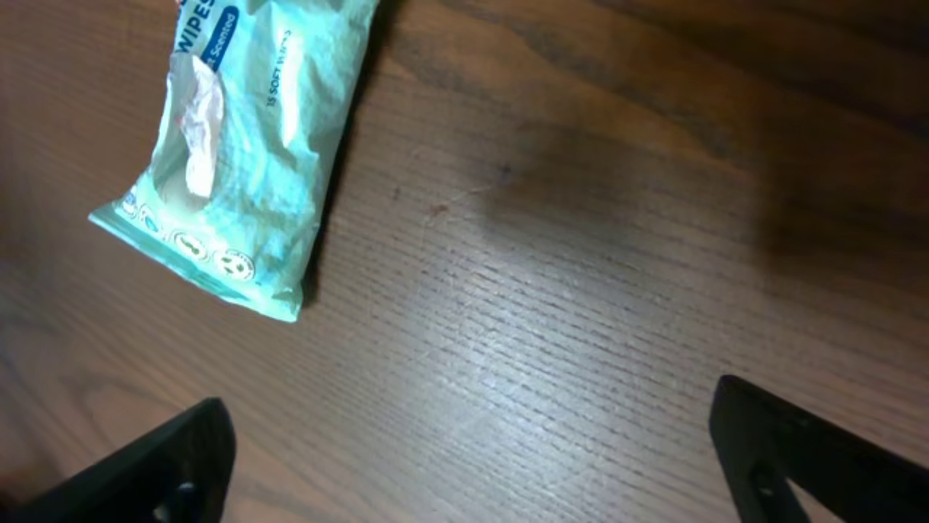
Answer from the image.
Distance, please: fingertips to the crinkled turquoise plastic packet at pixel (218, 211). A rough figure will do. 10 centimetres.
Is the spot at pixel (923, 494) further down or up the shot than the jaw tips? Down.
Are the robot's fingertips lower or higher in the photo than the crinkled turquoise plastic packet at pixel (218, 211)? Lower.
